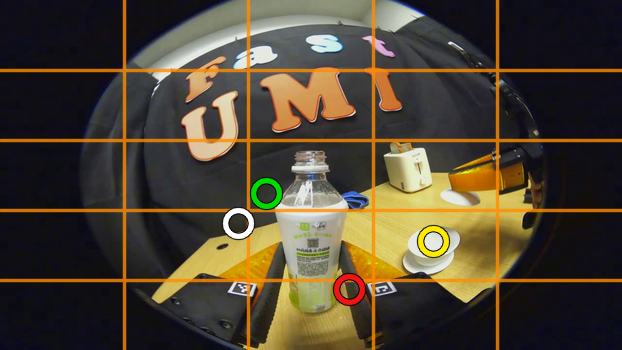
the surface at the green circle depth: 59.5 cm.
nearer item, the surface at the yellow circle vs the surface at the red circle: The surface at the red circle.
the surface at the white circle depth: 59.3 cm.
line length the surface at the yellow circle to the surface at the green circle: 56.7 cm.
